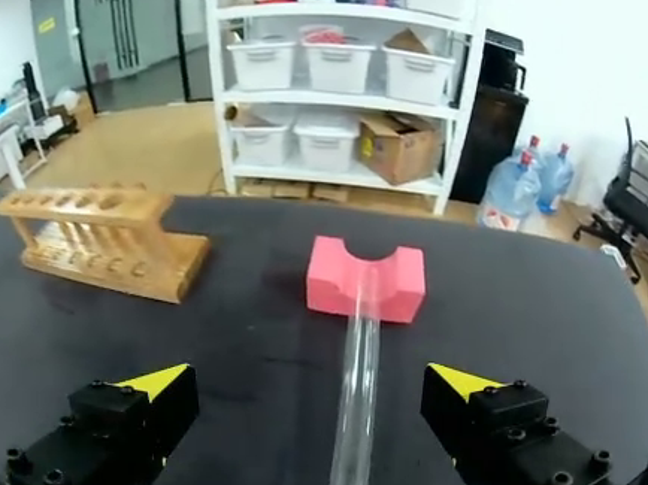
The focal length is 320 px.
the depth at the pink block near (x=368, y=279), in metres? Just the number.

0.210

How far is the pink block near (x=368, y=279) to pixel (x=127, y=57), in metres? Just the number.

4.152

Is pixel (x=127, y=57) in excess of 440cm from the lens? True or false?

false

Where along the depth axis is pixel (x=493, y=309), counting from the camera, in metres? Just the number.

0.240

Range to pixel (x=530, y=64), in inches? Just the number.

52.4

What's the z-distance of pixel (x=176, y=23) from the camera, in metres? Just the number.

2.513

